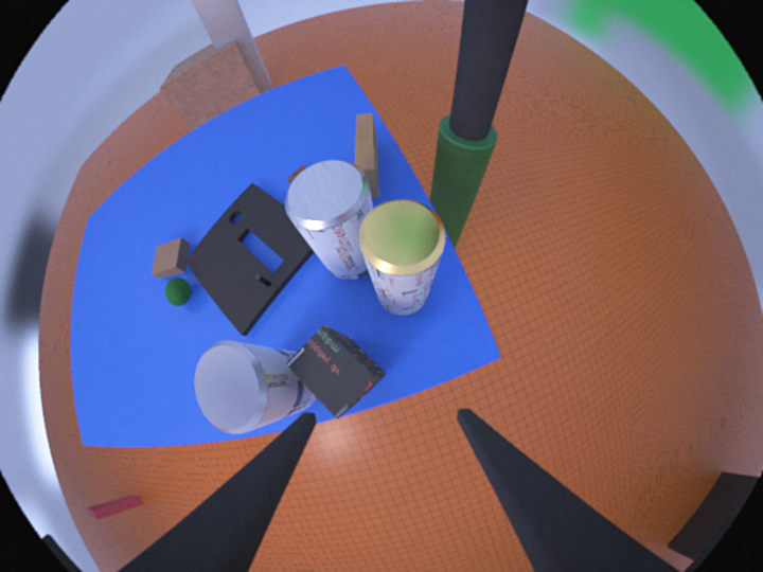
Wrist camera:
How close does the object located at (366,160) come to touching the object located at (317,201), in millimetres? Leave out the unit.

42

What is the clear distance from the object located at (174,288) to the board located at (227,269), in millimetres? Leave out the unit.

14

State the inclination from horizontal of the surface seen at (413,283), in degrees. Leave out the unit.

90

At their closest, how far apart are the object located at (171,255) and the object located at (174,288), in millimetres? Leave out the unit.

18

